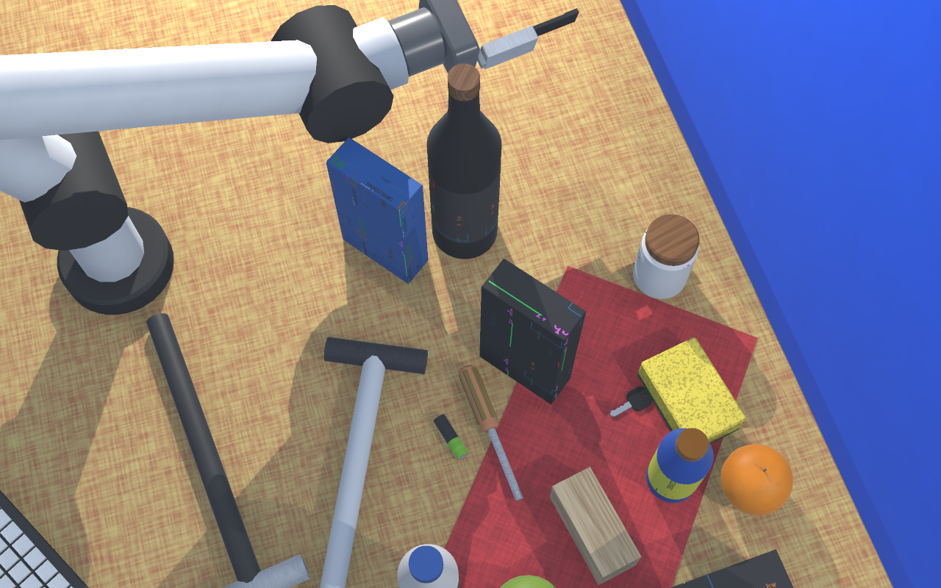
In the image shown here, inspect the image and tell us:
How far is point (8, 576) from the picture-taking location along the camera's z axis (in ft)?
3.70

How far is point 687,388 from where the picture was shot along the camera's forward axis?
3.904 ft

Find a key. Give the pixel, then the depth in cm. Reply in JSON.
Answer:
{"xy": [634, 401], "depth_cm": 121.6}

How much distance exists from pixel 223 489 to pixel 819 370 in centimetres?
87.8

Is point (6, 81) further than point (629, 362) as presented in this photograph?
No

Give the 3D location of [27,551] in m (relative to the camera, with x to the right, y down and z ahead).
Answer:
(-0.448, 0.261, 1.138)

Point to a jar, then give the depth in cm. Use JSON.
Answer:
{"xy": [666, 256], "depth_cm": 118.3}

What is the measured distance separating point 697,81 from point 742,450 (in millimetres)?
778

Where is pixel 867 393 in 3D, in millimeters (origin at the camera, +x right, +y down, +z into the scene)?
(520, 131, 1476)

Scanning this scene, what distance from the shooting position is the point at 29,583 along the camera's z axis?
1.12 meters

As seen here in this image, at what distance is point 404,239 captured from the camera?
1.18 metres

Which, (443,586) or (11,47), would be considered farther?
(11,47)

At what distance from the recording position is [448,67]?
3.866 feet

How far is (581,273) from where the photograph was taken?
1.28m

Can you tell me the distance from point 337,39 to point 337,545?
0.51 meters

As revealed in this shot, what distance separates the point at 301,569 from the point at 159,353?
0.29m

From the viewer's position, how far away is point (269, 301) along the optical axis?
127.0 cm

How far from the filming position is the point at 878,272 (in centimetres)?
135.4
